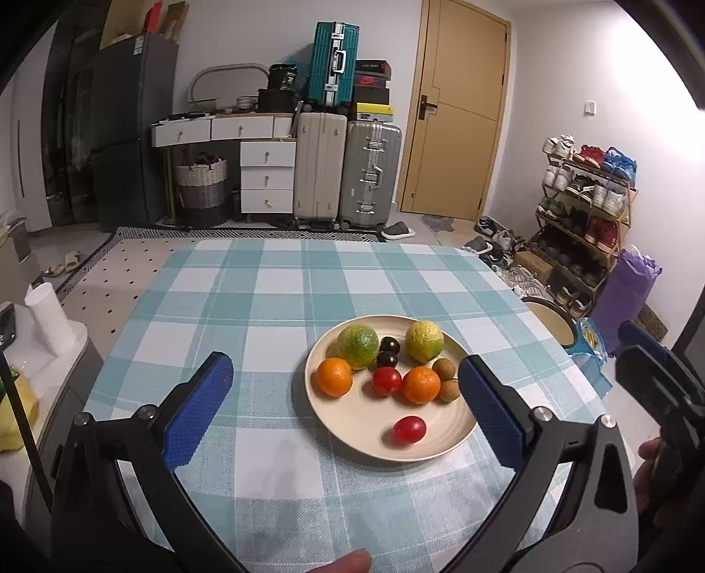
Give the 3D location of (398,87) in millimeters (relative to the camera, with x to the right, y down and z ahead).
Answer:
(427, -1542, 1795)

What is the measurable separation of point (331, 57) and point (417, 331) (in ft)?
5.716

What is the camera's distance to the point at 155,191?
142.9 cm

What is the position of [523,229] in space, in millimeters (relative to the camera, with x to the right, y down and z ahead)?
(1600, -421, 2045)

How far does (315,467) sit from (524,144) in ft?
8.940

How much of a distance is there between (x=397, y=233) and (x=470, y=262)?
1.361 m

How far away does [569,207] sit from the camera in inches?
56.35

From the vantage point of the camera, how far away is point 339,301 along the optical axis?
1.465ft

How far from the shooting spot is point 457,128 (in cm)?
205.2

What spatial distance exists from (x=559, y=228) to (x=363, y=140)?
4.834 ft

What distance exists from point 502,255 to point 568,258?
1.809 ft

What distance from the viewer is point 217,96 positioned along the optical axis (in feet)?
4.702

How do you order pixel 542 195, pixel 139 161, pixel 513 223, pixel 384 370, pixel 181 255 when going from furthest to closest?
pixel 513 223
pixel 542 195
pixel 139 161
pixel 181 255
pixel 384 370

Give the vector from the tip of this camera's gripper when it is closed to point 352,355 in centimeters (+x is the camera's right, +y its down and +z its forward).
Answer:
(0.8, 5.6, 17.1)

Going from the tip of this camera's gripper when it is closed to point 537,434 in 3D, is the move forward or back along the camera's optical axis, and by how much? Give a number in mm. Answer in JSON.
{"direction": "back", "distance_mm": 76}

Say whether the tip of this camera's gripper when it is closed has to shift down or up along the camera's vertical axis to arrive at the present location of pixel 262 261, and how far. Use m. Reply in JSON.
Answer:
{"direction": "up", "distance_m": 0.065}

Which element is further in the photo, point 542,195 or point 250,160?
point 542,195

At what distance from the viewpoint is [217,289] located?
0.429 metres

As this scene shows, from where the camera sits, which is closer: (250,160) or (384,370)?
(384,370)

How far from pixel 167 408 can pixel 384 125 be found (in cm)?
190.2

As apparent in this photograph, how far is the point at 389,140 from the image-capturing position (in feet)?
5.389

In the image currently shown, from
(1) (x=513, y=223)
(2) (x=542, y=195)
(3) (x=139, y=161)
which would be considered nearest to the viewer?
(3) (x=139, y=161)

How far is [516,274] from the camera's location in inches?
59.73

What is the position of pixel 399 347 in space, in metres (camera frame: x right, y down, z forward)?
(0.070, 0.092, 0.341)

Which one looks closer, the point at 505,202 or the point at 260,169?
the point at 260,169

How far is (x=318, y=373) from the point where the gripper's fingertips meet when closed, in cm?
16.4

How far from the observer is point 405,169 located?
2.240m
